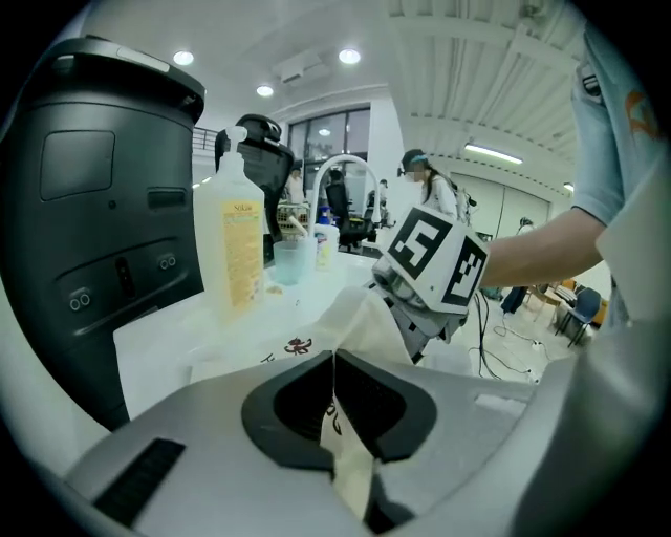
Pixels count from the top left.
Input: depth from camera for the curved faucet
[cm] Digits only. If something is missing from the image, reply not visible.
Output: 38.2
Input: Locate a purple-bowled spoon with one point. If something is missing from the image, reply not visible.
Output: not visible
